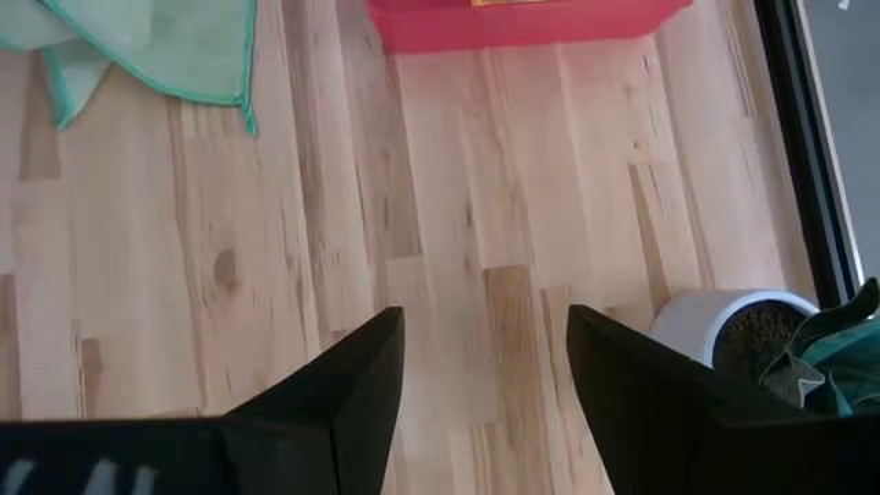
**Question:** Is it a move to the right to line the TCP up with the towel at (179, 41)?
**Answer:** No

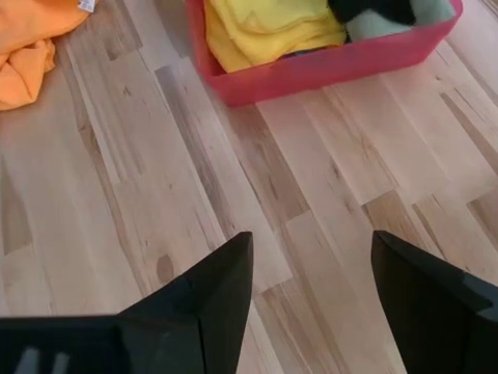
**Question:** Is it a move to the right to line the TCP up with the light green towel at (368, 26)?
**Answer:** Yes

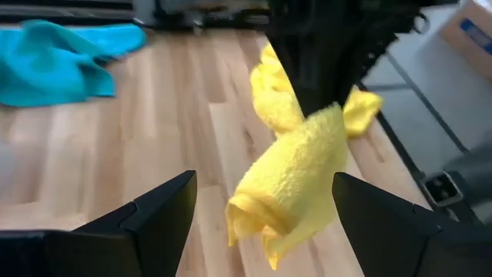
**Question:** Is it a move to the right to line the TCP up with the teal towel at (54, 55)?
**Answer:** No

